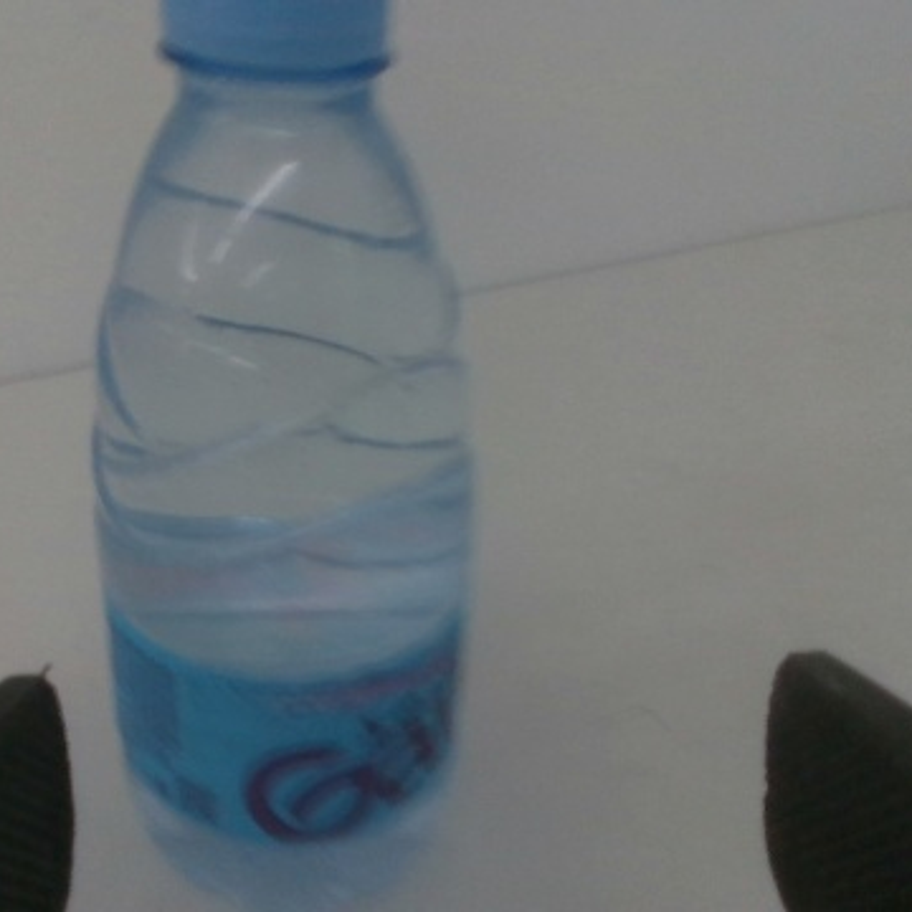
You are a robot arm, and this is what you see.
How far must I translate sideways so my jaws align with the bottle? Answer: Left by 0.03 metres.
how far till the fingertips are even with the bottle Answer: Approximately 0.06 metres.
